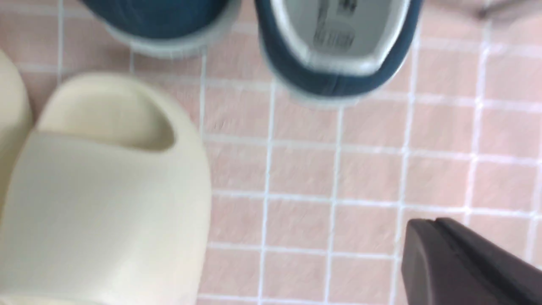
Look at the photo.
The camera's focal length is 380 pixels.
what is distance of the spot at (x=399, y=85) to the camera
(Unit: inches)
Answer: 10.4in
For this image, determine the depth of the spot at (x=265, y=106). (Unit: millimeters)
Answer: 266mm
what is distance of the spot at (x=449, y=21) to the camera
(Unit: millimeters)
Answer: 260mm
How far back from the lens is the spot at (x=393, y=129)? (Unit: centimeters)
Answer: 26.7cm
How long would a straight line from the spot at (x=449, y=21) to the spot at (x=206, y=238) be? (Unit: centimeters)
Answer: 21.8cm
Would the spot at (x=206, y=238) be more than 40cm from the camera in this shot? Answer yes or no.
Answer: no
